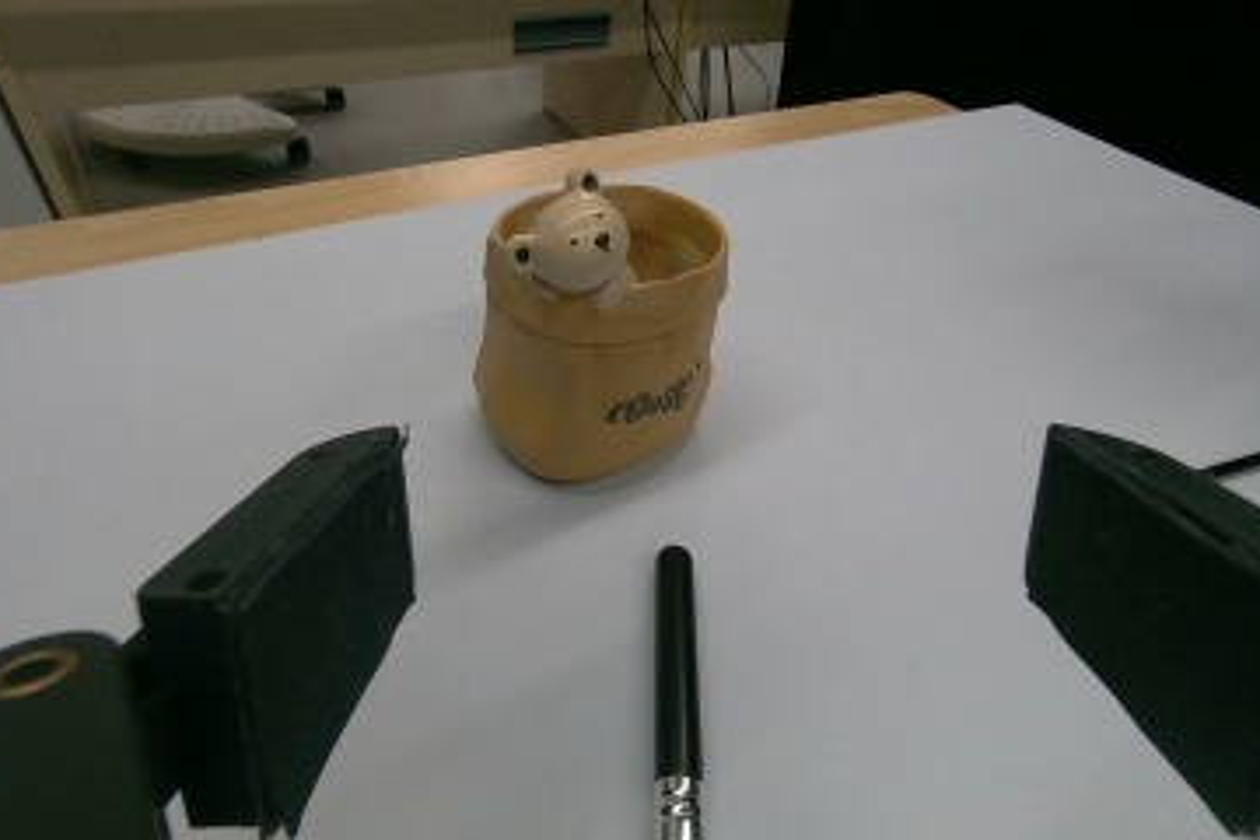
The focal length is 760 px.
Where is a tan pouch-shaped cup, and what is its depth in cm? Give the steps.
Position in the image: (593, 376)
Endpoints: (489, 323), (709, 344)
Apparent span = sqrt((709 - 489)**2 + (344 - 323)**2) = 221 px
True span ~ 7.2 cm
Distance = focal length * true span / apparent span = 760 * 7.2 / 221 = 24.8 cm
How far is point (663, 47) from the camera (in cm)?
160.9
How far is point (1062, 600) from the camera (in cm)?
9.1
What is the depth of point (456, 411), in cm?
28.9
